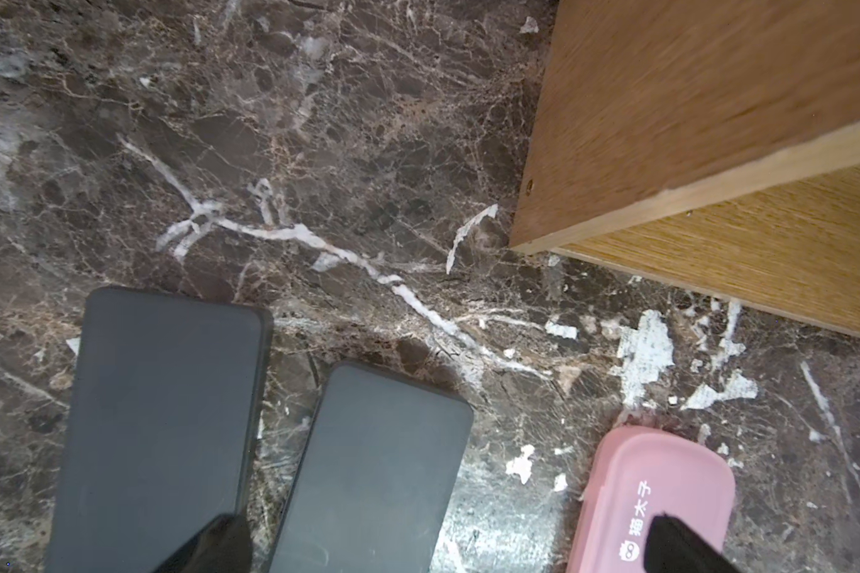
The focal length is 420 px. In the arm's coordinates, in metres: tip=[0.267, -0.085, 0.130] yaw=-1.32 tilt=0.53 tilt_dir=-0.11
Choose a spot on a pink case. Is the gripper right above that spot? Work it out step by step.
Pink case: pixel (654, 469)
Spot straight below the gripper: (404, 427)
Offset right in the picture ≈ 0.127 m
Offset up in the picture ≈ -0.027 m
Picture right, in the arm's axes = (cos(yaw), sin(yaw)) = (cos(-1.32), sin(-1.32)) = (0.248, -0.969)
Picture up, in the arm's axes = (-sin(yaw), cos(yaw)) = (0.969, 0.248)
Move = offset right × picture right + offset up × picture up = 0.127 × (0.248, -0.969) + (-0.027) × (0.969, 0.248) = (0.005, -0.130) m
Target = tip + move = (0.267, -0.085) + (0.005, -0.130) = (0.272, -0.215) m
Length of the move = √(0.005² + (-0.130)²) = 0.130 m
Lined up (within 0.02 m)? 0.130 ≥ 0.02, so no
